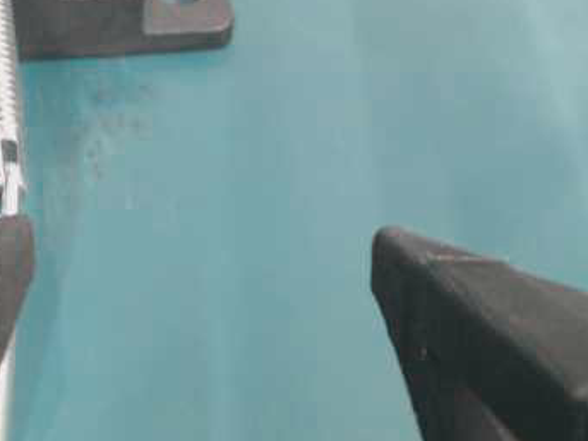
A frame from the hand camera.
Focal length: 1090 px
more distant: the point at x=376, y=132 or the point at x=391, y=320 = the point at x=376, y=132
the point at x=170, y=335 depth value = 308 mm
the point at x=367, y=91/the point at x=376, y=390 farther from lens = the point at x=367, y=91
